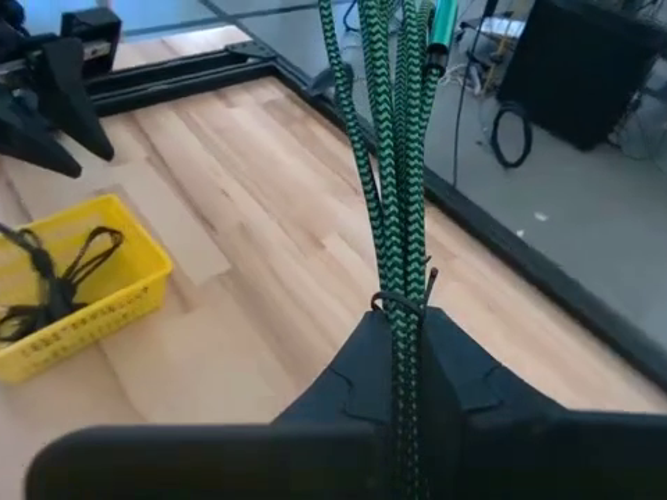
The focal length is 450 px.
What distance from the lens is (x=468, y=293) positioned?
0.472 m

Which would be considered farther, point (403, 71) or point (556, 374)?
point (556, 374)

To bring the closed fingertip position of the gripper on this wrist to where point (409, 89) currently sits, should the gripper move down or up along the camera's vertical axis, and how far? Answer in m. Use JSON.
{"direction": "up", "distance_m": 0.062}

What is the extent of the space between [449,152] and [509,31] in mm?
1074

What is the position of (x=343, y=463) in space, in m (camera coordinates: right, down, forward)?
(0.001, 0.017, 0.035)

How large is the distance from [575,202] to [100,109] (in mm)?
2007

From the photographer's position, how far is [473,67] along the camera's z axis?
2695 mm

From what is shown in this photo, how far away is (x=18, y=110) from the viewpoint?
0.925 ft

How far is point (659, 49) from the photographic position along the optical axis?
6.143 ft

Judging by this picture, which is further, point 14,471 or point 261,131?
point 261,131

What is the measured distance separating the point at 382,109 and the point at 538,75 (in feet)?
8.290

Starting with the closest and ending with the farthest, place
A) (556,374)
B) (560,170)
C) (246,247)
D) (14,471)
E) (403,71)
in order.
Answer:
1. (403,71)
2. (14,471)
3. (556,374)
4. (246,247)
5. (560,170)

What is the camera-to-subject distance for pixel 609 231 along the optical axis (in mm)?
1912

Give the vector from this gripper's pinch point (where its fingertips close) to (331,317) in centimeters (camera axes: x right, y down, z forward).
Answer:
(-1.7, 4.5, 32.3)

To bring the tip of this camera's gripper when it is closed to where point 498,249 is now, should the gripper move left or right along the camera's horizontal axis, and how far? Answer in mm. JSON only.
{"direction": "right", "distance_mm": 174}

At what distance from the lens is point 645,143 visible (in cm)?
244.3

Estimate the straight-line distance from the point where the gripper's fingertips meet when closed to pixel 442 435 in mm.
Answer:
38

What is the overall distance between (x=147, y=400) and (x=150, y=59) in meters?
0.552

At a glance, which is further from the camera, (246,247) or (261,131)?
(261,131)

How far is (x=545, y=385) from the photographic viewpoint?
1.343ft

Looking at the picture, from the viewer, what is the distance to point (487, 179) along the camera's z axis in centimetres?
204.3

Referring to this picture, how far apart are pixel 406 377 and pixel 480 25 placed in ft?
10.703

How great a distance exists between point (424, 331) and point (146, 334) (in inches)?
14.23

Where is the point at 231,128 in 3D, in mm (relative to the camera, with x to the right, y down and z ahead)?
(-137, -164, 615)

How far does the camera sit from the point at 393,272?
108 millimetres

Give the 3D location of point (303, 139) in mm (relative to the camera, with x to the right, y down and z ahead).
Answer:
(-40, -150, 619)

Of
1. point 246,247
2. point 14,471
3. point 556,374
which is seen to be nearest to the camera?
point 14,471
